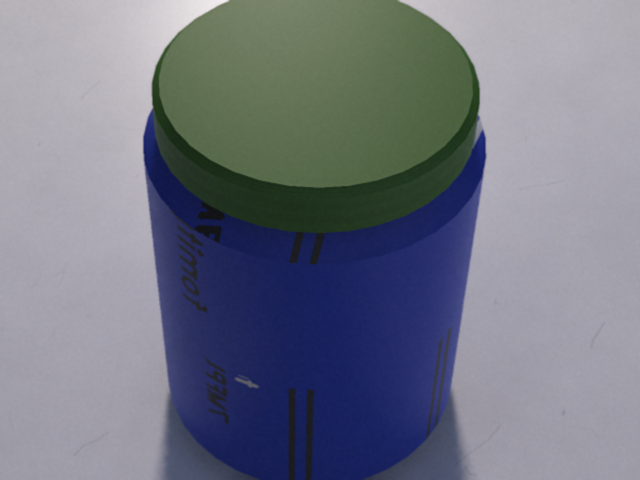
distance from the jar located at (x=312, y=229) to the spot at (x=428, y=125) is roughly 3.8 centimeters
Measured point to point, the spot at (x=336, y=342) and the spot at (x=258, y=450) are 5.6 centimeters apart.
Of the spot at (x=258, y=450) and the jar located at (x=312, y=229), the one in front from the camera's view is the jar located at (x=312, y=229).
